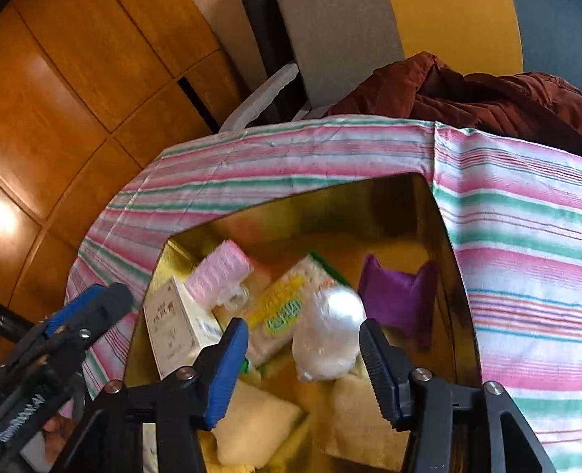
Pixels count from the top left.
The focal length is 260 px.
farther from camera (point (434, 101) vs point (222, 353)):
Point (434, 101)
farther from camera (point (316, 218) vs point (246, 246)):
Point (246, 246)
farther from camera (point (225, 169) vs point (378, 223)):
Point (225, 169)
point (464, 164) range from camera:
23.4 centimeters
